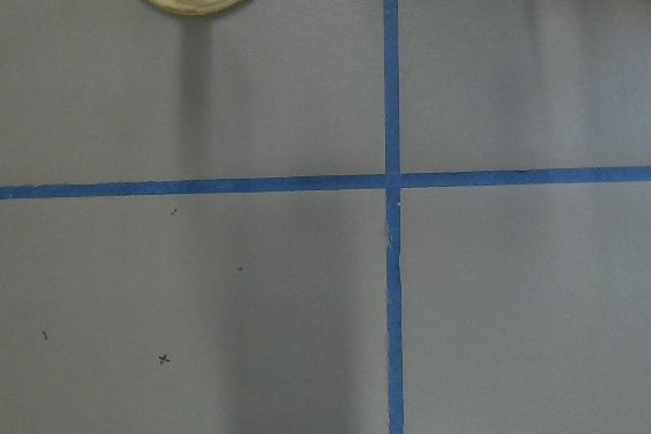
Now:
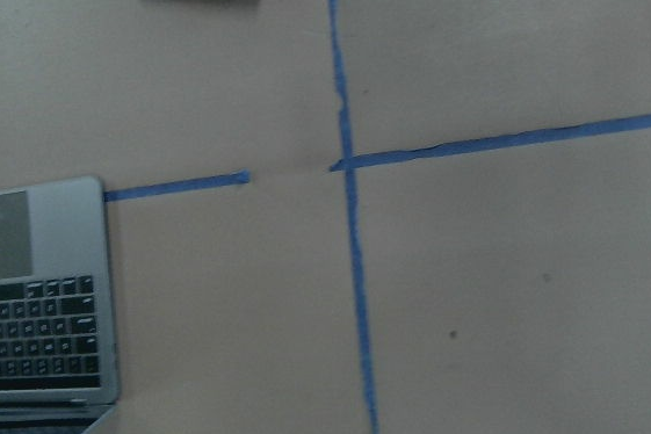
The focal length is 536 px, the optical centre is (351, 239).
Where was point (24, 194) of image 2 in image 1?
out of view
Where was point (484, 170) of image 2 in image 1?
[4, 219]
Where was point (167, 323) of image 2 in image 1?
out of view
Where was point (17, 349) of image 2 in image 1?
out of view
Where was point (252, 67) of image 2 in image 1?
out of view
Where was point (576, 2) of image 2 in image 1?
[105, 63]
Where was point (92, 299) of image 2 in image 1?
out of view
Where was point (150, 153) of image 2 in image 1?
out of view
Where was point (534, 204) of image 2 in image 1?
[45, 260]
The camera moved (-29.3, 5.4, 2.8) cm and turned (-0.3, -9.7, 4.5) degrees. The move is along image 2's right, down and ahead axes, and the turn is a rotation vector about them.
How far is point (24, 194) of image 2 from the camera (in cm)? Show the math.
In image 1: out of view, so can't triangulate
Estimated depth ≈ 52.5 cm
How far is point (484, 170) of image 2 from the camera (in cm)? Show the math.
In image 1: (4, 219)
Lens distortion: small
With the camera's turn undone = (4, 219) rotated by (0.3, 9.7, -4.5) degrees = (120, 240)
Shift in x = 120 − 484 = -364 px
Pixels from centre = 120 − 351 = -231 px
Depth = (focal length × move right − pixels from centre × move ahead) / shift = (536 × (-29.3) − (-231) × 2.8) / (-364) = (-15704.8 − (-646.8)) / (-364) = -15058 / (-364) = 41.4 cm
